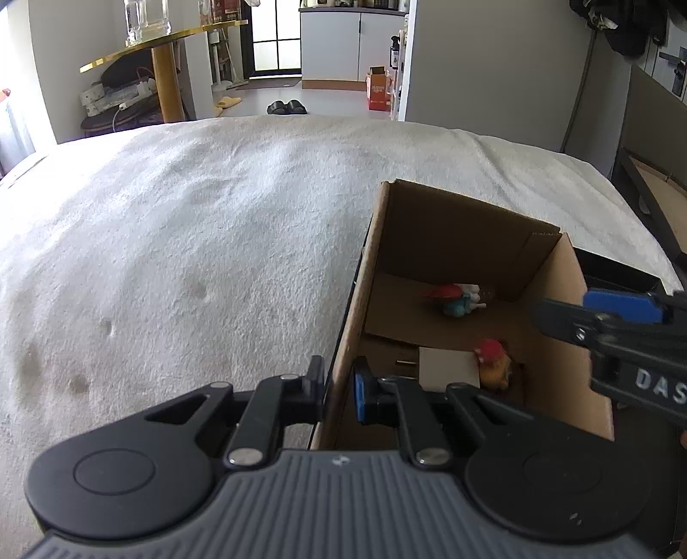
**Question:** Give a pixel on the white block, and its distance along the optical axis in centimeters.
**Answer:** x=448, y=370, 20.5 cm

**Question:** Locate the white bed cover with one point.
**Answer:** x=193, y=241

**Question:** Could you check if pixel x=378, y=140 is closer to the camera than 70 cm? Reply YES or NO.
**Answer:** YES

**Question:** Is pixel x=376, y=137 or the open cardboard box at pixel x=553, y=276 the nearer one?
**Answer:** open cardboard box at pixel x=553, y=276

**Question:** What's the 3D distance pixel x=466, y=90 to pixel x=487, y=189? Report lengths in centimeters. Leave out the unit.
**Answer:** 116.2

